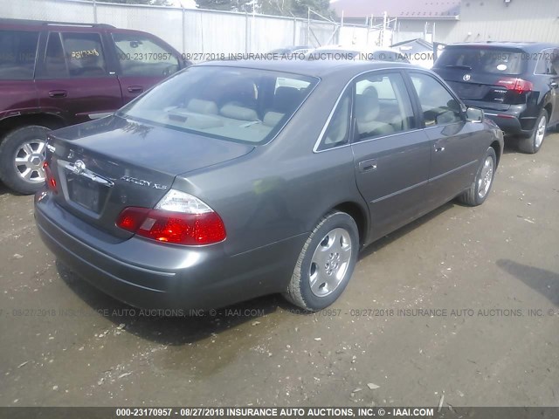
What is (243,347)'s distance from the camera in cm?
297

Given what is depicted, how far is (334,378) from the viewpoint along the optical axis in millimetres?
2750

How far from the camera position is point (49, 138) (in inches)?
128

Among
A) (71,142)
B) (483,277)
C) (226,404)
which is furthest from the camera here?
(483,277)

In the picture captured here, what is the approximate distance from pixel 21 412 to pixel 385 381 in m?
1.87

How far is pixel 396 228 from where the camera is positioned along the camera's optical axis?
401 centimetres

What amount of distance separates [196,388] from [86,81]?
4.33 m

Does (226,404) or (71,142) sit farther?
(71,142)

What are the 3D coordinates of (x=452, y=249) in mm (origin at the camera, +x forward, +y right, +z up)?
(4473, 1551, -357)

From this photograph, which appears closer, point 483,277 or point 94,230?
point 94,230

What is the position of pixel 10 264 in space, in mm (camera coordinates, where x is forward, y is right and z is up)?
(3822, -2064, -426)

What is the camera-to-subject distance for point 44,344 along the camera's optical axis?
9.63ft

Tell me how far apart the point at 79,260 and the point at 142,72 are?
4.12m

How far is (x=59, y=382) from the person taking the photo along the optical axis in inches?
103

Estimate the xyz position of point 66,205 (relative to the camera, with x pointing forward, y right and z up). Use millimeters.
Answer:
(3000, -1283, 24)

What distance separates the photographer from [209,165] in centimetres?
261

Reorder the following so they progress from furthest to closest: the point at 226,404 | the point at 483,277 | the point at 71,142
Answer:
the point at 483,277, the point at 71,142, the point at 226,404

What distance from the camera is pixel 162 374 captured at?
2.71 metres

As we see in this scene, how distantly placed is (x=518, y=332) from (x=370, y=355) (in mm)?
1080

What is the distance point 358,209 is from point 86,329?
194 cm

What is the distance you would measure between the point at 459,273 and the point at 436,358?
1240 millimetres

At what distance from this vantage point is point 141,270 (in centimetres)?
252

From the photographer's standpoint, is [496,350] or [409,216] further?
[409,216]
